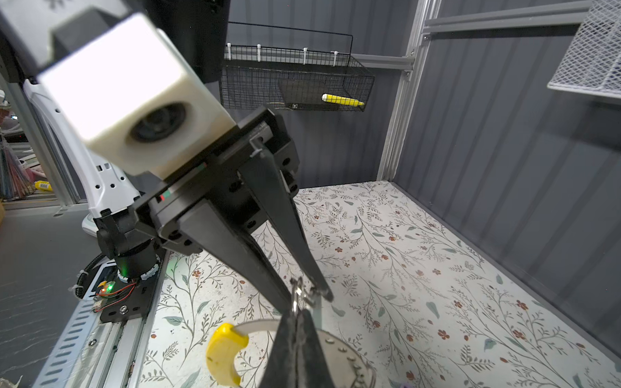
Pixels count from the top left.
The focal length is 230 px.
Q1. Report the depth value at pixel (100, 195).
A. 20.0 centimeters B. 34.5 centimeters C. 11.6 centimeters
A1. B

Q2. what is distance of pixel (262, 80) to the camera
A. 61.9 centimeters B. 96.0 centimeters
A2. A

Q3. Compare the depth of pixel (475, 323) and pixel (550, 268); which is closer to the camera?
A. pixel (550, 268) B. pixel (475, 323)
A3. B

